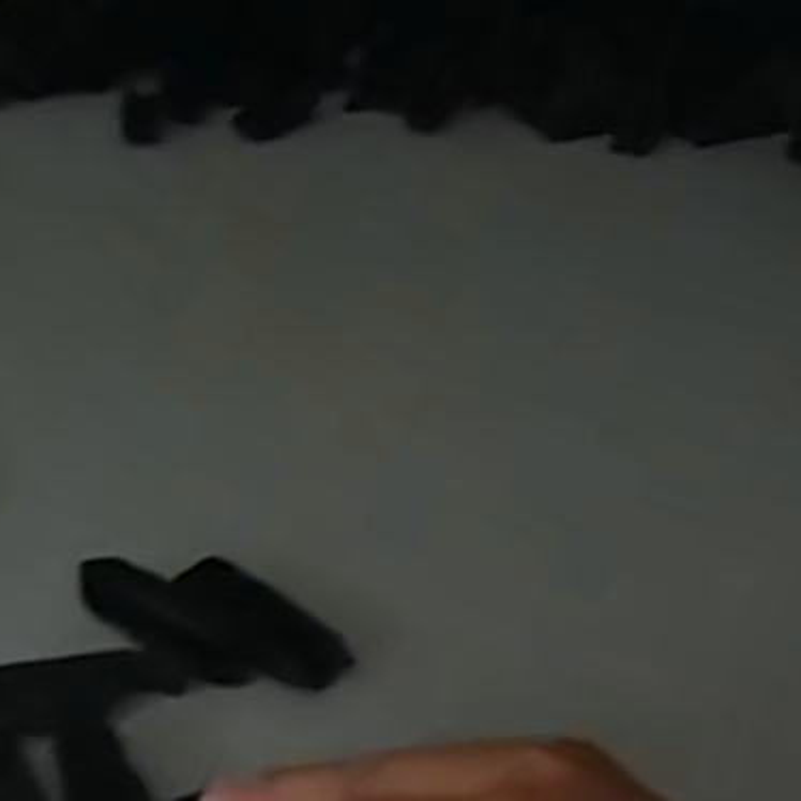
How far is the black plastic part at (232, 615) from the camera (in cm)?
43.1
